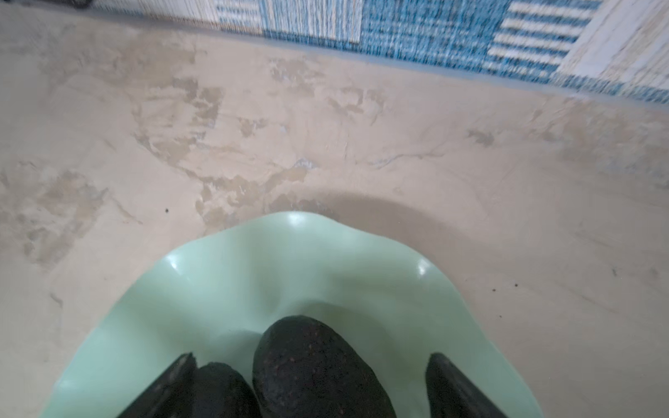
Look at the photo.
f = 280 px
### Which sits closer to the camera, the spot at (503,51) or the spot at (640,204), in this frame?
the spot at (640,204)

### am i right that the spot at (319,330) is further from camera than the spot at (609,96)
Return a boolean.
false

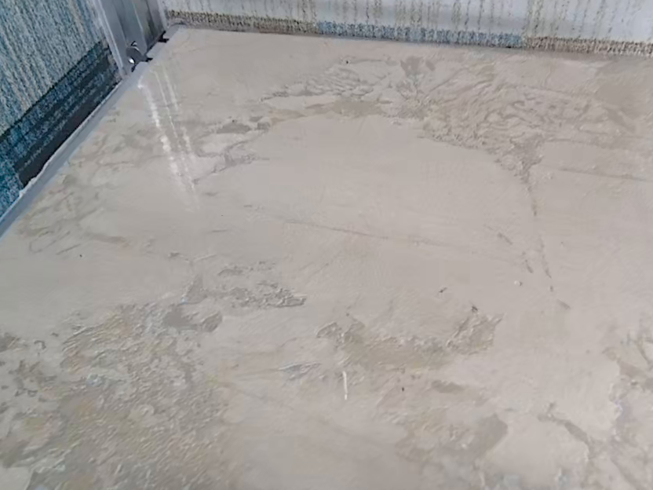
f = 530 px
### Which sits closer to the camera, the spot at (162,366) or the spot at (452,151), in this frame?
the spot at (162,366)

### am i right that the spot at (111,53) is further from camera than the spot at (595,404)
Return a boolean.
true

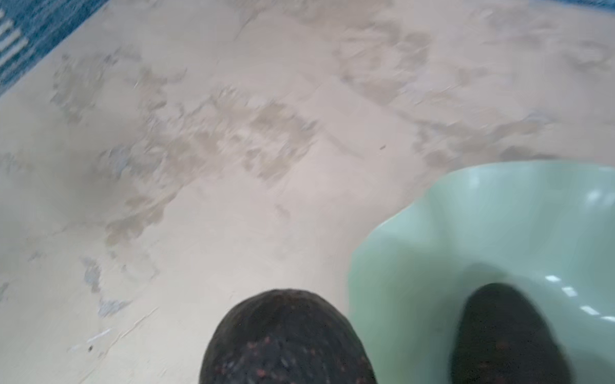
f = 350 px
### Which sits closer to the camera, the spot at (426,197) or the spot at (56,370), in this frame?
the spot at (426,197)

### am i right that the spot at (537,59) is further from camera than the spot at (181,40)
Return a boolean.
false

